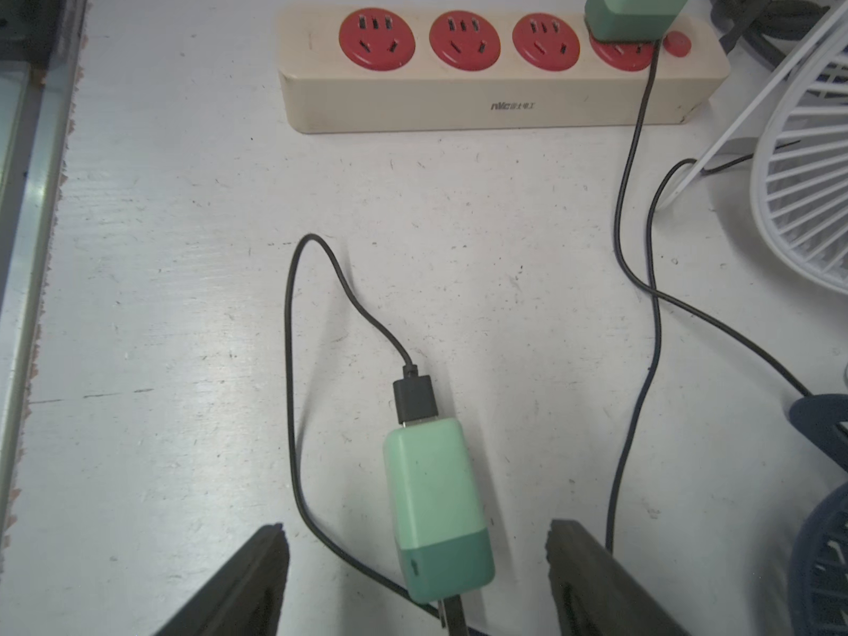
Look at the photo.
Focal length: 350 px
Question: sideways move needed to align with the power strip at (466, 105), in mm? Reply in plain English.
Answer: The arm's lateral step to align the jaws with the power strip at (466, 105) is 32 millimeters right.

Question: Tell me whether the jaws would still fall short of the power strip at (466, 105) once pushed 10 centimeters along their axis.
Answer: yes

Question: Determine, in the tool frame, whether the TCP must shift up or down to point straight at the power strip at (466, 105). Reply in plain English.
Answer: In the end effector's frame, pointing straight at the power strip at (466, 105) requires the gripper to move up.

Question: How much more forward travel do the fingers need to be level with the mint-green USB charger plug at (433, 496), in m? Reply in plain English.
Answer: The along-axis distance from the fingertips to the mint-green USB charger plug at (433, 496) works out to 0.017 meters.

